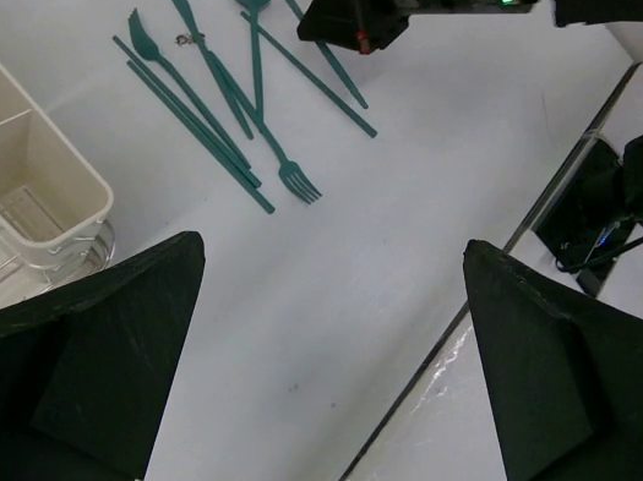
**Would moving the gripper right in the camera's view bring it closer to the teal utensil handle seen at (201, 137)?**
no

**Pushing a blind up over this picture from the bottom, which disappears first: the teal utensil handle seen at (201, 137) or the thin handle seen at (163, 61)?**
the teal utensil handle

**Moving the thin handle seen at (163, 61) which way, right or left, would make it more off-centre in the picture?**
left

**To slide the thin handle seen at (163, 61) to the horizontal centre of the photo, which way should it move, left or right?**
right

